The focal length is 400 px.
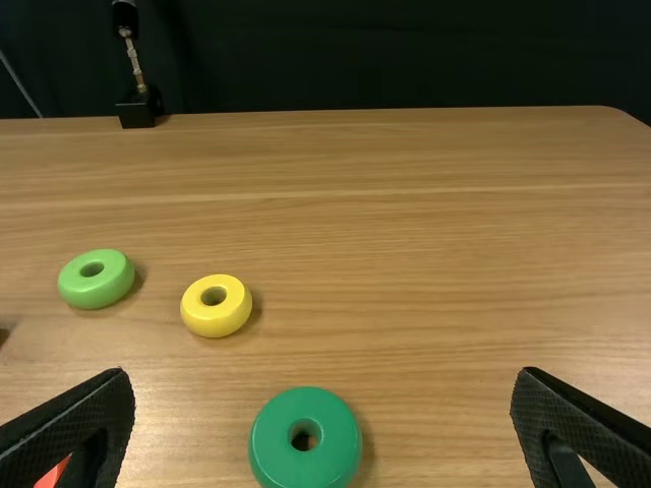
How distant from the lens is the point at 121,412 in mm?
91

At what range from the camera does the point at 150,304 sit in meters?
0.297

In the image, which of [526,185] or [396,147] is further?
[396,147]

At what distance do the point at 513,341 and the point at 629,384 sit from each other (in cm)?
6.8

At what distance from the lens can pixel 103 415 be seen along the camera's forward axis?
0.084 metres

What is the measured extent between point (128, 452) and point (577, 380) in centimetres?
26.8

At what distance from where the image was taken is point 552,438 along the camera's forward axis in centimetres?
7.9

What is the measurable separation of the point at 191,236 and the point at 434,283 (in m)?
0.216

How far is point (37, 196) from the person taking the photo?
1.371 ft

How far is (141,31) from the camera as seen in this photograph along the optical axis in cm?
61.2

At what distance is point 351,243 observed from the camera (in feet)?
1.144

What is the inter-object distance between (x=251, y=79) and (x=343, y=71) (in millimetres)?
152

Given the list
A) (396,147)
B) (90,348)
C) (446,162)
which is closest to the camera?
(90,348)

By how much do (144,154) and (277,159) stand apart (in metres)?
0.168

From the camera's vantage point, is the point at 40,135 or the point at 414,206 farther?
the point at 40,135

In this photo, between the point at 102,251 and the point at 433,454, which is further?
the point at 102,251

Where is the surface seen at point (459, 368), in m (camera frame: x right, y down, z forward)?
(0.089, 0.078, 0.251)

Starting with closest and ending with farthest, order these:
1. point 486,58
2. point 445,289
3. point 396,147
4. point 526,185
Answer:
point 445,289, point 526,185, point 396,147, point 486,58

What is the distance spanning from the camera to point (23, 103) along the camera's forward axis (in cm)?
64.4

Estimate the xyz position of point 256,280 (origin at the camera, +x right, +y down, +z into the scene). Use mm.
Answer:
(-49, 27, 316)

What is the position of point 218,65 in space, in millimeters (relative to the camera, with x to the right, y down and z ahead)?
(-164, -295, 641)

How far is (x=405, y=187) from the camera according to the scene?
0.420 meters

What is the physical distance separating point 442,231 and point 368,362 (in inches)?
6.31
